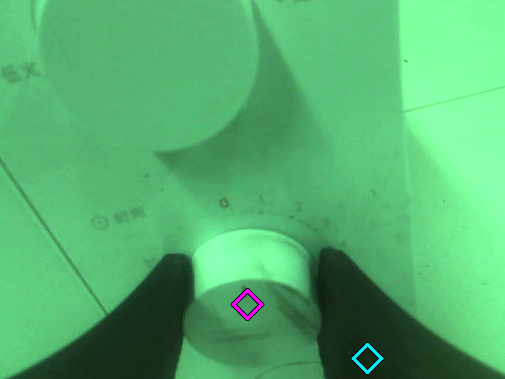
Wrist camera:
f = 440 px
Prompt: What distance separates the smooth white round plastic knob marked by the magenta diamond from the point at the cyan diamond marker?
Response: 37 millimetres

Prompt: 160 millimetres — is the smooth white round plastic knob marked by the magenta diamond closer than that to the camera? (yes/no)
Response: Yes

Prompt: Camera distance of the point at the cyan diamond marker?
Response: 79 millimetres

